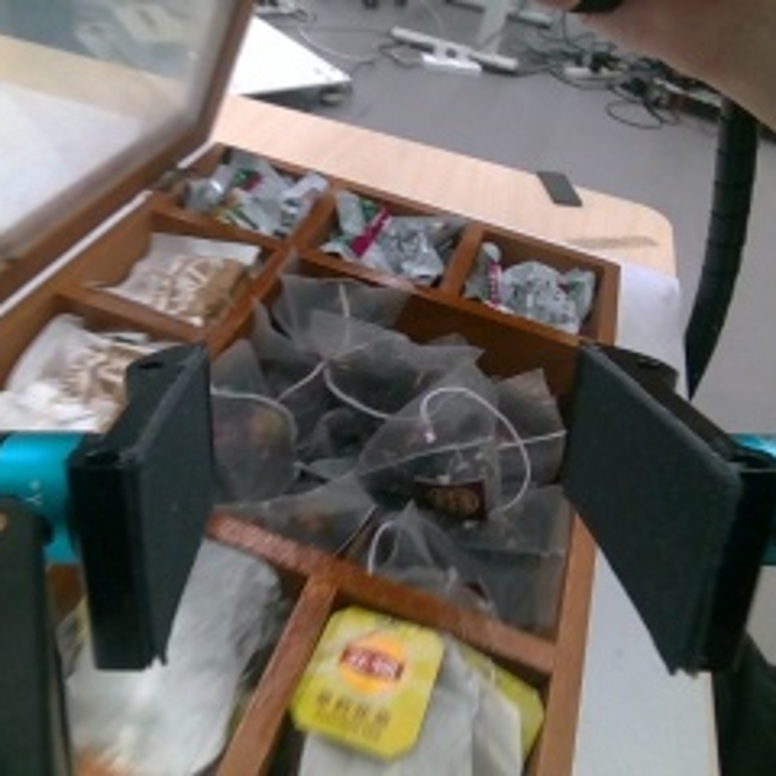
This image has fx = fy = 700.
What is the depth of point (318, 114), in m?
2.06
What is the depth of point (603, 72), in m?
2.63
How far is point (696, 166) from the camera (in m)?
2.15
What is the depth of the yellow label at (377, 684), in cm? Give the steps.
Real size ≈ 2.7 cm
Edge pixels: (312, 663), (429, 701)
Size in the image = √((429 − 312)² + (701 − 663)²) = 123 px
Distance = focal length × real size / size in the image = 700 × 2.7 / 123 = 15.4 cm
